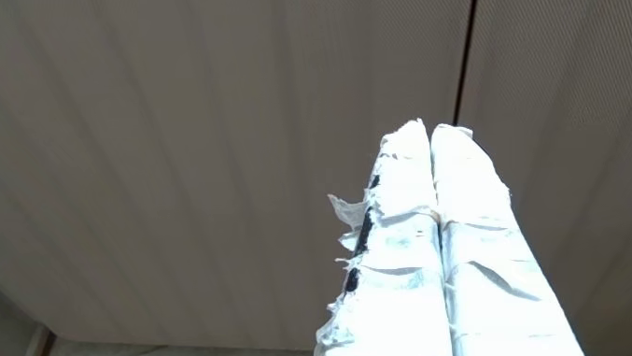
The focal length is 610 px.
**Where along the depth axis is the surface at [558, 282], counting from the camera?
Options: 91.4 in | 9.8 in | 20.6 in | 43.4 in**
20.6 in

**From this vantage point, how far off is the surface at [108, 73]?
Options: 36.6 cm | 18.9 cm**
36.6 cm

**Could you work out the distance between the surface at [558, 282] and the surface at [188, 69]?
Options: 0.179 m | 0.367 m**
0.367 m

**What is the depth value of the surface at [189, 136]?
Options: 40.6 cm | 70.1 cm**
40.6 cm

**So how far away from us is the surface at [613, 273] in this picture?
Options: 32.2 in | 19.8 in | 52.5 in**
19.8 in

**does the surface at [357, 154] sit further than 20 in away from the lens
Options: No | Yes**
No

